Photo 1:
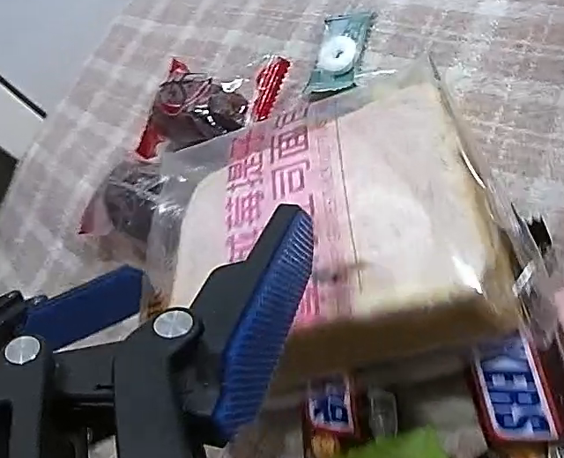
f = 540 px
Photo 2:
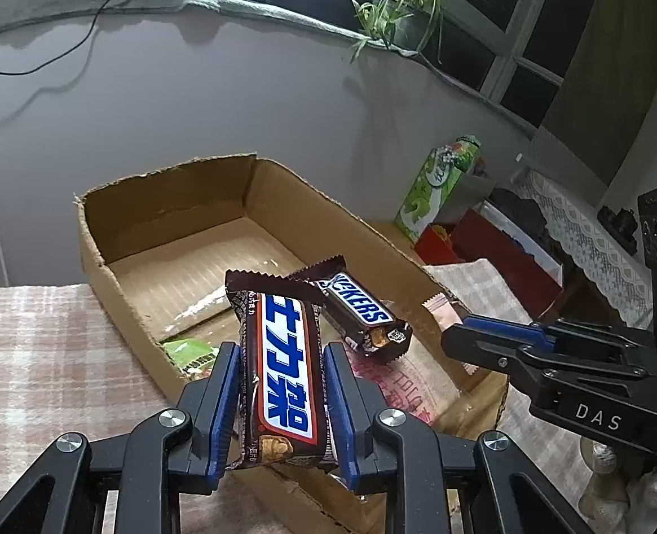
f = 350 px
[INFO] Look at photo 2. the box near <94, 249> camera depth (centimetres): 14.3
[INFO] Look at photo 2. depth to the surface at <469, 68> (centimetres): 162.9
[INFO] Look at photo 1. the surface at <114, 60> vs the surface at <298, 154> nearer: surface at <298, 154>
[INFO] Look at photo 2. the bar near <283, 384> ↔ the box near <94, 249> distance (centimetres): 11.8
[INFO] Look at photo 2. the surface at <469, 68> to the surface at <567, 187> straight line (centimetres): 97.2
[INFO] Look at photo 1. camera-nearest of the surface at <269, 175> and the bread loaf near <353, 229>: bread loaf near <353, 229>
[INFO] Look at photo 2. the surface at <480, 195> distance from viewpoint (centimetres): 88.0
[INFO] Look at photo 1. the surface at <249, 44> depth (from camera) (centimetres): 28.1
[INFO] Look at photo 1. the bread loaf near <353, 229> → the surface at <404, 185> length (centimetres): 1.8
